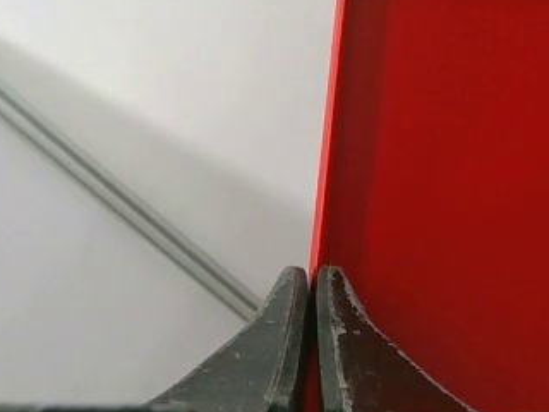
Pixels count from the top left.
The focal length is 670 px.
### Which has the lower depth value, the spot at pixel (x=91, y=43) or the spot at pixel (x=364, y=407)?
Closer: the spot at pixel (x=364, y=407)

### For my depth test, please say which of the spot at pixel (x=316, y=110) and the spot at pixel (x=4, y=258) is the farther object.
The spot at pixel (x=4, y=258), I'd say.

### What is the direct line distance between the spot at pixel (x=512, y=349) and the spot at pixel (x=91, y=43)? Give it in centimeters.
I get 67.5 cm.

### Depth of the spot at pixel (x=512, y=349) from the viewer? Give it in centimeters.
Its depth is about 14.7 cm.

